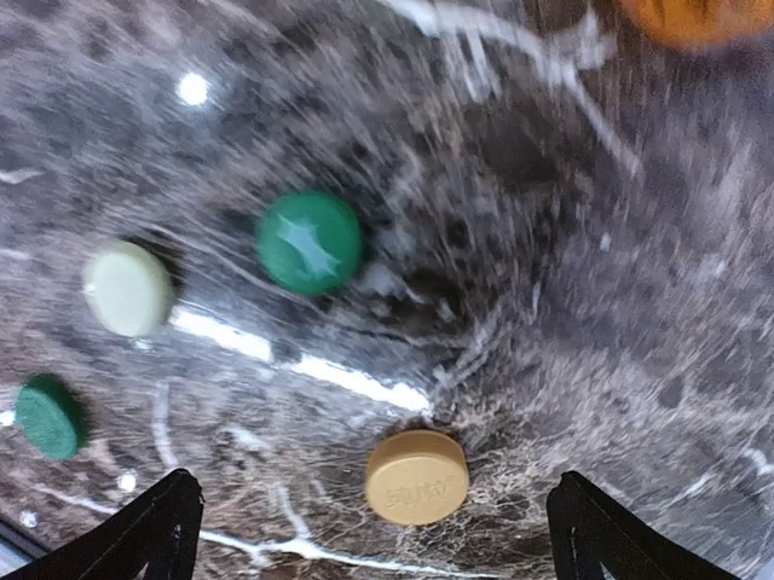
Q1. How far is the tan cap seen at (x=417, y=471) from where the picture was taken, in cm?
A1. I'd estimate 13.7 cm.

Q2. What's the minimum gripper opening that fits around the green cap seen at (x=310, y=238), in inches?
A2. 1.2 in

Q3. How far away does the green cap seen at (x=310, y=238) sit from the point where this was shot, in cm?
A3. Roughly 11.2 cm.

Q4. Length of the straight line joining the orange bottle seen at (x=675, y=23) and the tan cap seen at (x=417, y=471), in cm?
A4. It comes to 17.3 cm.

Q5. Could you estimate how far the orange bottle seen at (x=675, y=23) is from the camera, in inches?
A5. I'd say 3.4 in.

